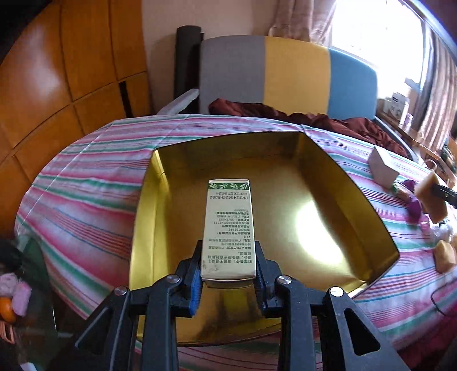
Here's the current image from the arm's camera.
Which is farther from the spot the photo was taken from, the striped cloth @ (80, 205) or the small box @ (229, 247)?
The striped cloth.
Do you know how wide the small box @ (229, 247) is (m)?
0.03 m.
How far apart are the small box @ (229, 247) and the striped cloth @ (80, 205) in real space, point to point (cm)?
32 cm.
